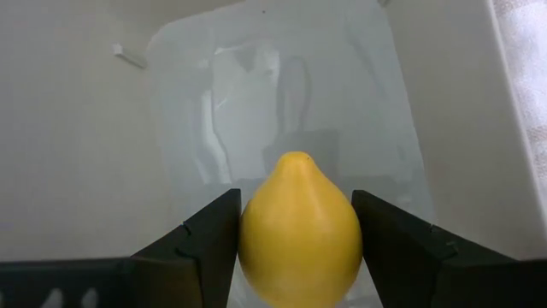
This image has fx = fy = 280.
<question>If the only one of the yellow lemon at <298, 248> and the translucent square tupperware at <282, 102> left unmoved is the one nearest the lens, is the translucent square tupperware at <282, 102> left unmoved?</question>
<answer>no</answer>
<question>Sorting the translucent square tupperware at <282, 102> and the yellow lemon at <298, 248> by pixel row counted from the top, smallest first, which ends up first in the list: the yellow lemon at <298, 248> or the translucent square tupperware at <282, 102>?</question>
<answer>the translucent square tupperware</answer>
